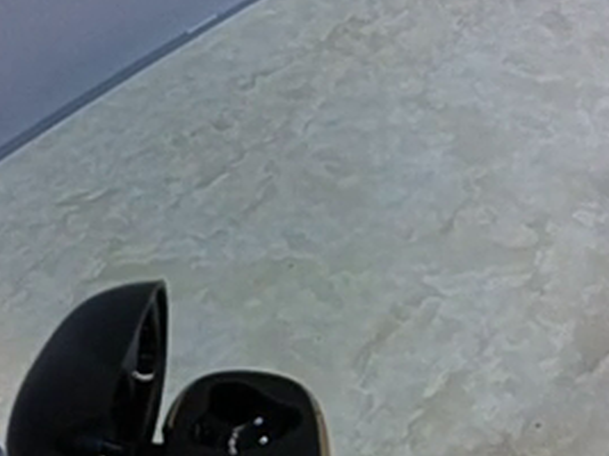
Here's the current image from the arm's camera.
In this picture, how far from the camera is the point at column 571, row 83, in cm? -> 60.1 centimetres
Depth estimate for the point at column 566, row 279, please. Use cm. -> 43.6 centimetres
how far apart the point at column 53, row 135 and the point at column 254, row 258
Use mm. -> 261 millimetres
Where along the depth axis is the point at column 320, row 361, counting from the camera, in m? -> 0.413 metres
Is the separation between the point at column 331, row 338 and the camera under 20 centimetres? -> no
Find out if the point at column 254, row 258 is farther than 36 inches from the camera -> no
